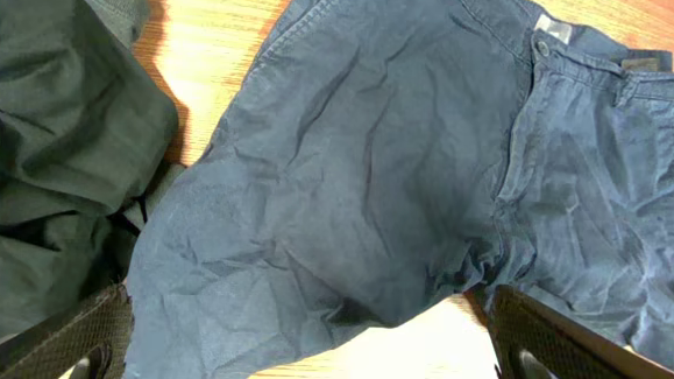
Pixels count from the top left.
How deep is the black cloth seen at (61, 118) relative to the fingertips, in the gripper's pointing direction?
(A) 130 mm (B) 266 mm

(A) 130 mm

Under 160 mm from my fingertips to the dark blue garment seen at (444, 158)?
(A) Yes (B) No

(B) No

How much left-right adjustment before the fingers are lined up with the black cloth seen at (61, 118)?
(A) right 141 mm (B) left 141 mm

(B) left 141 mm

As viewed from the wrist camera, by how much is the black cloth seen at (61, 118) above or below the gripper's line? Roughly is fine.

up 6 mm

